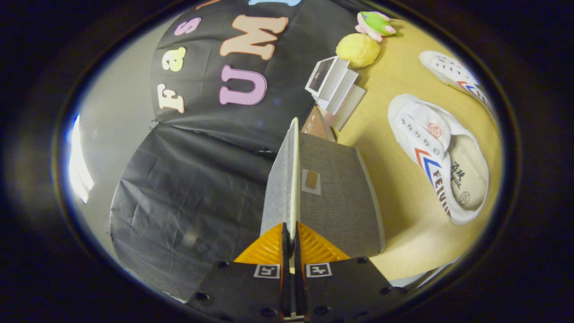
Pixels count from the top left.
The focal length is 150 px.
<question>Compare the depth of the wooden table at column 404, row 197 and the point at column 344, row 165. Which is farther?
A) the point at column 344, row 165 B) the wooden table at column 404, row 197</question>
<answer>A) the point at column 344, row 165</answer>
<question>I'd like the distance from the camera to the point at column 313, row 86.
A) 797 mm B) 445 mm</question>
<answer>B) 445 mm</answer>
<question>Taking depth into account, what's the distance between the wooden table at column 404, row 197 and the point at column 201, row 171?
A) 1042 mm B) 1500 mm</question>
<answer>A) 1042 mm</answer>
<question>Let me check the distance from the point at column 344, row 165 to the point at column 316, row 154.
A) 59 mm B) 128 mm C) 27 mm</question>
<answer>A) 59 mm</answer>
<question>Does the point at column 201, row 171 appear closer to the camera than the point at column 174, row 219 in this picture?
A) No B) Yes</question>
<answer>A) No</answer>
<question>Give the depth of the point at column 202, row 174 relative to the camera.
A) 858 mm B) 1817 mm</question>
<answer>A) 858 mm</answer>
<question>Can you tell me which is farther away, the point at column 316, row 154 or the point at column 166, row 148?
A) the point at column 166, row 148 B) the point at column 316, row 154</question>
<answer>A) the point at column 166, row 148</answer>
<question>Let me check the distance from the point at column 202, row 174 to the point at column 313, row 86.
A) 1240 mm B) 873 mm</question>
<answer>B) 873 mm</answer>
